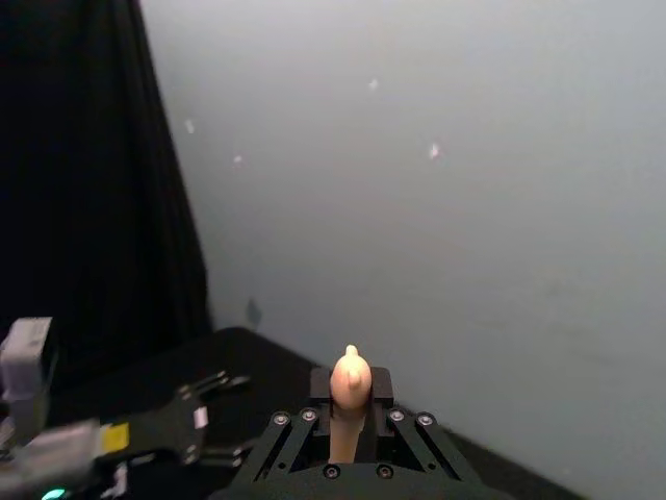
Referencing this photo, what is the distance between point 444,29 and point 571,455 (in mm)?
458

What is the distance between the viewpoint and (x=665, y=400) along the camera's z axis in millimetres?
348

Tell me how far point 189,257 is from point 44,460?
2.220 ft

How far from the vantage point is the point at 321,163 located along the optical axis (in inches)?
23.63

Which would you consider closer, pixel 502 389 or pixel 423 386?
pixel 502 389

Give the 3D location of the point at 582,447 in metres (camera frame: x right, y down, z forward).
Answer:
(0.257, 0.201, 0.413)

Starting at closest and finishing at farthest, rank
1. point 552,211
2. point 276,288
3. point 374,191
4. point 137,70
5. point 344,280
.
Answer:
point 552,211
point 374,191
point 344,280
point 276,288
point 137,70

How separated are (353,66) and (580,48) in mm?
259

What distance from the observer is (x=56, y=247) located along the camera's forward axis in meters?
0.87

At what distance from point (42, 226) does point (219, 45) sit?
0.53 metres

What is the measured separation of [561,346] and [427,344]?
0.557ft

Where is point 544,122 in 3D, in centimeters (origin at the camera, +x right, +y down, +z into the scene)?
(19.1, -11.4, 36.3)

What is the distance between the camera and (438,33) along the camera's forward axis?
41.6 centimetres

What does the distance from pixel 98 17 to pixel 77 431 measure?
34.10 inches

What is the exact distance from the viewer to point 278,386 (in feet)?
2.23

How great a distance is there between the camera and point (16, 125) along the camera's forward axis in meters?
0.80

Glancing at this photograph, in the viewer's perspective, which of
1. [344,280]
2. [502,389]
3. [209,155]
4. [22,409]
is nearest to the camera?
[22,409]

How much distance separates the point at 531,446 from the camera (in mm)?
458

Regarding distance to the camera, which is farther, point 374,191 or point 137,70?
point 137,70

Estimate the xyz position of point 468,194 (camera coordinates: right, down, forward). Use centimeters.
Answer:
(14.8, -6.0, 43.7)

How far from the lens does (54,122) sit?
84.0 cm

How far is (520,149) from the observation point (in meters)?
0.38
